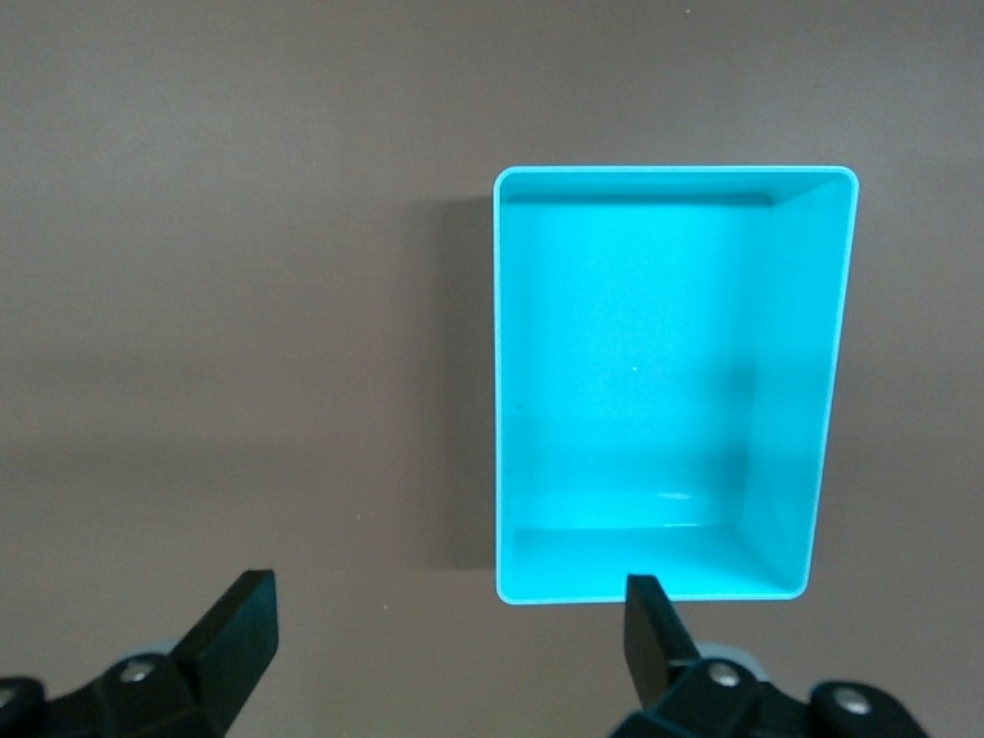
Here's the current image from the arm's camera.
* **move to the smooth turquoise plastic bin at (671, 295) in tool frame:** right: 16.1 centimetres / up: 8.3 centimetres / forward: 34.5 centimetres
